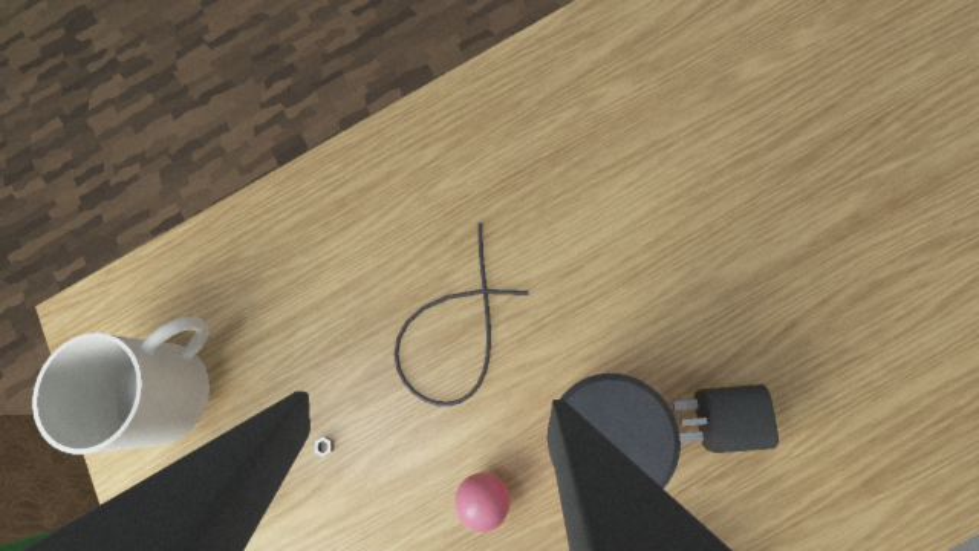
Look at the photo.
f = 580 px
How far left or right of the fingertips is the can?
3.6 in right.
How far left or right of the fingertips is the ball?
0.3 in right.
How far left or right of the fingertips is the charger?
6.7 in right.
